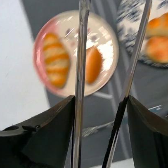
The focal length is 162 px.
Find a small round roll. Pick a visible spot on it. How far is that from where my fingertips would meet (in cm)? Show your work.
Where the fingertips would meet: pixel (101, 99), depth ≈ 14.9 cm
Small round roll: pixel (162, 48), depth ≈ 33.7 cm
Ahead = object depth - fingertip depth = 33.7 - 14.9 = 18.8 cm
Right of the fingertips ≈ 12.0 cm
Down from the fingertips ≈ -8.5 cm
Distance = √(ahead² + right² + down²) = √(18.8² + 12.0² + (-8.5)²) = 23.9 cm
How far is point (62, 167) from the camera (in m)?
0.110
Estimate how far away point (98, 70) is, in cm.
37.4
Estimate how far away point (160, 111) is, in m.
0.378
